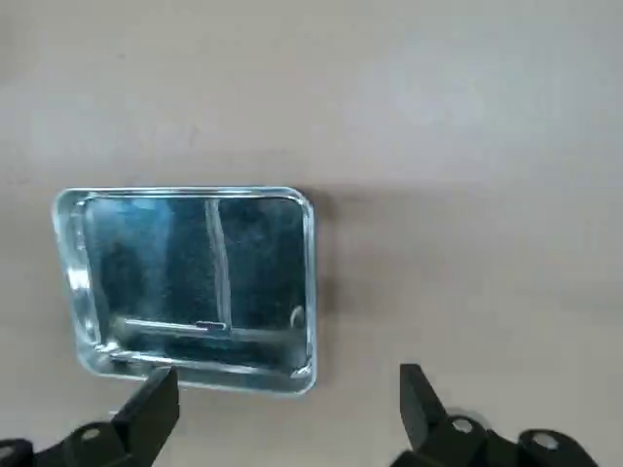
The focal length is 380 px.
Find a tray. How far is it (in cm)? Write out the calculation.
Location: (190, 282)
Opposite edges: (184, 187), (184, 384)
Size in pixels = 384 - 187 = 197 px
Physical size ~ 20.6 cm
Depth = focal length * physical size / size in pixels = 380 * 20.6 / 197 = 39.7 cm
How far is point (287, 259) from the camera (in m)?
0.361
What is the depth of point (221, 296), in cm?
38.2
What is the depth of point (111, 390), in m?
0.440
